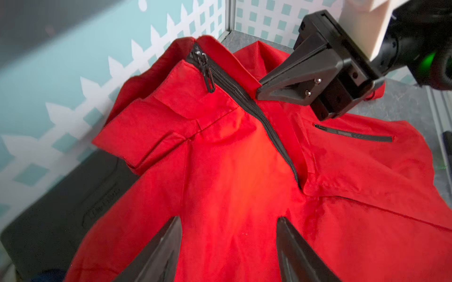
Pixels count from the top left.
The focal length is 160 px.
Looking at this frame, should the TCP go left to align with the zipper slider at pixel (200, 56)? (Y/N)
Y
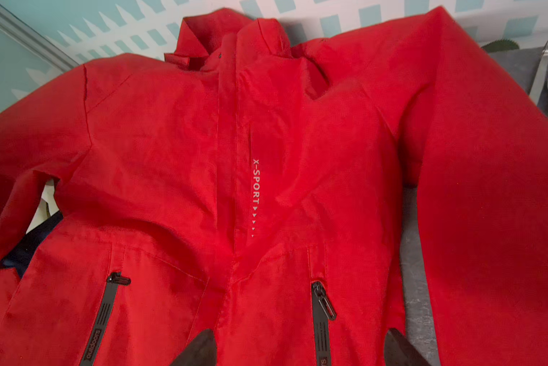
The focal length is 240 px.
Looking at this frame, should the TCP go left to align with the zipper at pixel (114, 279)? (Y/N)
Y
